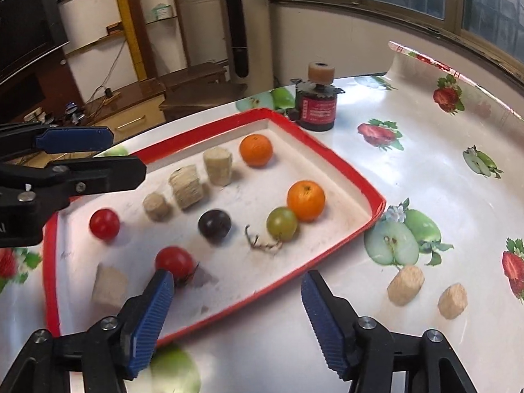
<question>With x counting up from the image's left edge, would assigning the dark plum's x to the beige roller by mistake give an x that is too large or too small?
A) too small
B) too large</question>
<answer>A</answer>
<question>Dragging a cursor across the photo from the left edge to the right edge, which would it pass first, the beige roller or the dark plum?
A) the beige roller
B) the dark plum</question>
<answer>B</answer>
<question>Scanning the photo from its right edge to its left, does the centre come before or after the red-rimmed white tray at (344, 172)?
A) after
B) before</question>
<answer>A</answer>
